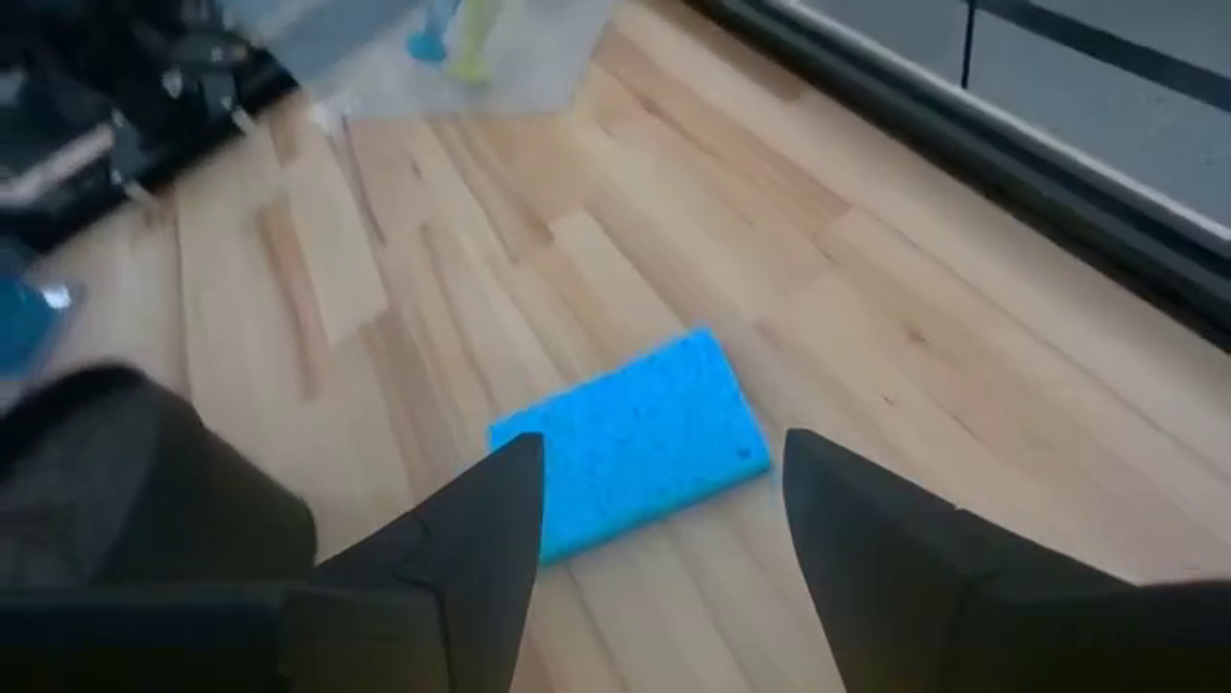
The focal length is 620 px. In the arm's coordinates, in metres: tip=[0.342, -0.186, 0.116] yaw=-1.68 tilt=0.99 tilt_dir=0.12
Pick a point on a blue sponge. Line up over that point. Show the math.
Blue sponge: at (635, 443)
Spot straight below the gripper: (767, 606)
Gap right in the picture ≈ -0.041 m
Gap up in the picture ≈ 0.058 m
Picture right, in the arm's axes = (cos(yaw), sin(yaw)) = (cos(-1.68), sin(-1.68)) = (-0.109, -0.994)
Picture up, in the arm's axes = (-sin(yaw), cos(yaw)) = (0.994, -0.109)
Move = gap right × picture right + gap up × picture up = -0.041 × (-0.109, -0.994) + 0.058 × (0.994, -0.109) = (0.062, 0.034) m
Target = tip + move = (0.342, -0.186) + (0.062, 0.034) = (0.404, -0.152) m
Distance to move = √(0.062² + 0.034²) = 0.071 m
Lined up before the move (within 0.02 m)? 0.071 ≥ 0.02, so no
